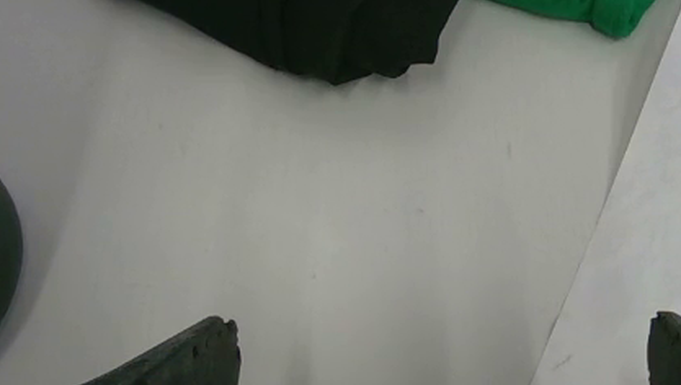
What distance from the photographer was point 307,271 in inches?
8.40

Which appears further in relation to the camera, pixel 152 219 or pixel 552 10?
pixel 552 10

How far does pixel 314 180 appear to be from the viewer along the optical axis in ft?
0.756

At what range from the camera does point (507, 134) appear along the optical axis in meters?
0.233

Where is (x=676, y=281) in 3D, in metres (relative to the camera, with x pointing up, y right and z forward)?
(-0.027, 0.101, 0.199)

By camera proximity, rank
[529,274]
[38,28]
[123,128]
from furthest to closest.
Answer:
[38,28], [123,128], [529,274]

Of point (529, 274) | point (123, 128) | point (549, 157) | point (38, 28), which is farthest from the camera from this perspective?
point (38, 28)

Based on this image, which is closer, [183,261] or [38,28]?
[183,261]

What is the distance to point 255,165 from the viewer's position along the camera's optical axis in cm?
23.5

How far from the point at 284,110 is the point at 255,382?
9.4 centimetres

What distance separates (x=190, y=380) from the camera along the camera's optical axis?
12.2 cm

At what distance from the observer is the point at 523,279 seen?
0.205m

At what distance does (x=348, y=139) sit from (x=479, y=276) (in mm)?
65

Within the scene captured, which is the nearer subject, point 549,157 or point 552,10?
point 549,157

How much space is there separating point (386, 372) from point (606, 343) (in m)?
0.064

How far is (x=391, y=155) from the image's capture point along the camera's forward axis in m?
0.232

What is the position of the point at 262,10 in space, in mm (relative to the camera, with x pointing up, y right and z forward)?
(58, -24, 237)

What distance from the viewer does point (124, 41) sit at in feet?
0.876

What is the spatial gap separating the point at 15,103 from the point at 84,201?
0.048 meters

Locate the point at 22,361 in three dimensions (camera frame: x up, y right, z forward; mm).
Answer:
(-47, -87, 207)

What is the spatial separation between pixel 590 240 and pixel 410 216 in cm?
5.6

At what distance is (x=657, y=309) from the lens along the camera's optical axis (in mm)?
195

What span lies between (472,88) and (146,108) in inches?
4.33
